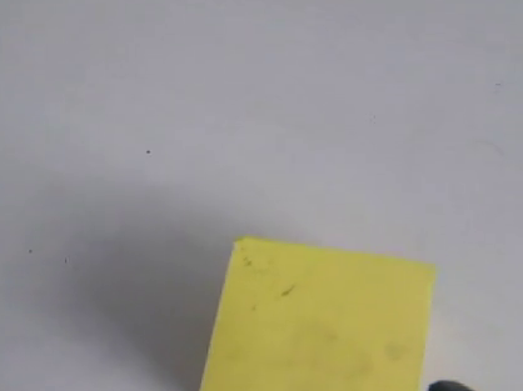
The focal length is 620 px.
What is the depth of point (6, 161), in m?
0.309
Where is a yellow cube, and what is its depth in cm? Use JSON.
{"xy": [314, 365], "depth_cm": 17.9}
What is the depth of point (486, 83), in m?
0.257
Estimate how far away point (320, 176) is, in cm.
26.3
